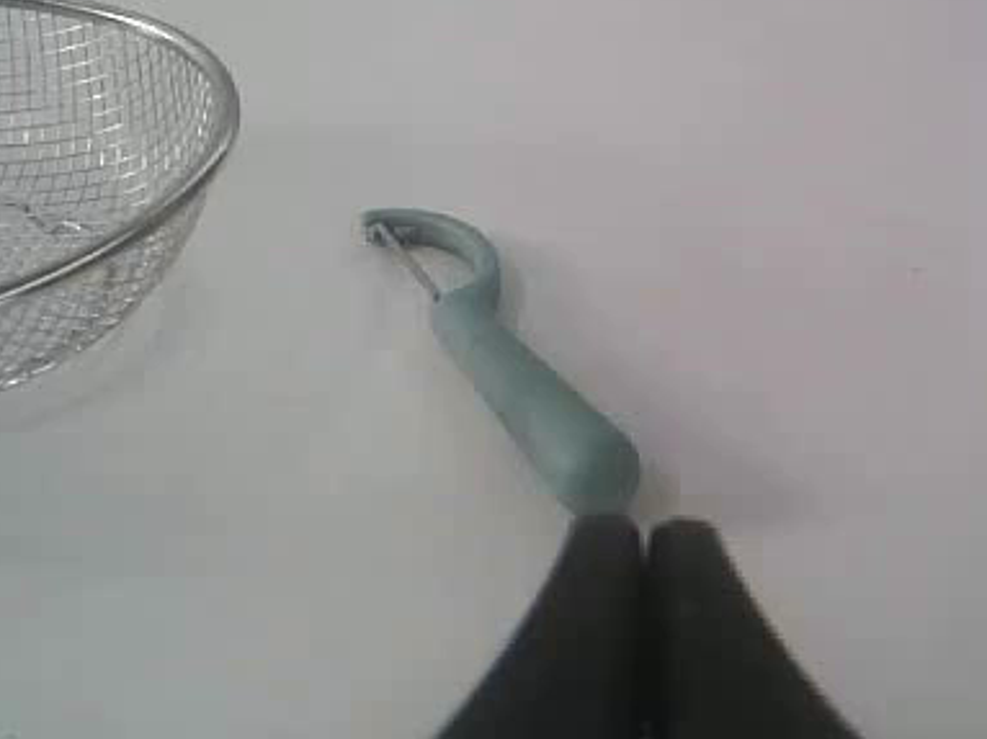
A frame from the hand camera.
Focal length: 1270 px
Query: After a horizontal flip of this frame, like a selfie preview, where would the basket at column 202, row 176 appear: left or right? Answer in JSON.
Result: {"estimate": "right"}
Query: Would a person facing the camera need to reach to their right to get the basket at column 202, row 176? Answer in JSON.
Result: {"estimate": "yes"}
